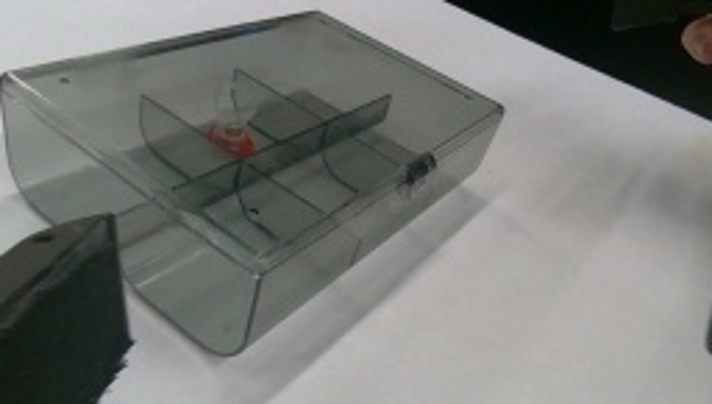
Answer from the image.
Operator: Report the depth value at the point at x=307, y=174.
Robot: 28.9 cm
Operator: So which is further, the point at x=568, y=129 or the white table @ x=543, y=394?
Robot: the point at x=568, y=129
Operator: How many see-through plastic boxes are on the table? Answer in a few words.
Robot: One box
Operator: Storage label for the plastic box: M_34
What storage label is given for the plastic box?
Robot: The storage label for the plastic box is M_34.
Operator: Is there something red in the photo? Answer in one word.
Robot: Yes
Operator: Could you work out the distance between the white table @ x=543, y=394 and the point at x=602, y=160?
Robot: 22.5 cm
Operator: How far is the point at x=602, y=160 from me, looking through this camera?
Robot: 40.0 cm
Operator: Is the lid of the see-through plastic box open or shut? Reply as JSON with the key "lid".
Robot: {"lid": "shut"}
